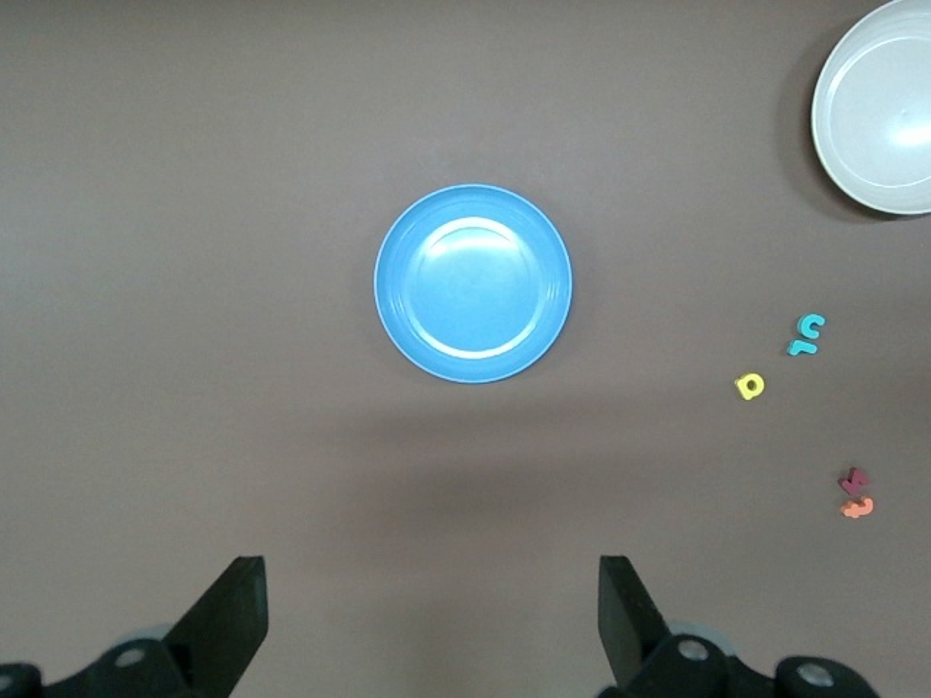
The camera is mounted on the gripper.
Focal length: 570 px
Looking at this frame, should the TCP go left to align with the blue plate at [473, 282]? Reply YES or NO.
NO
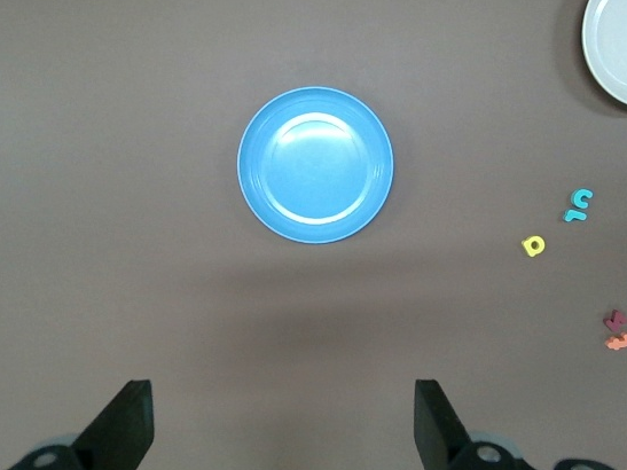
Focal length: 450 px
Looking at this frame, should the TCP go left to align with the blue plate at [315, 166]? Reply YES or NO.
NO
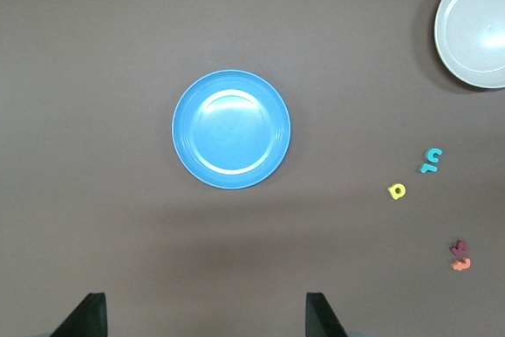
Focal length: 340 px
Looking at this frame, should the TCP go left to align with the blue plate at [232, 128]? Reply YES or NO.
NO
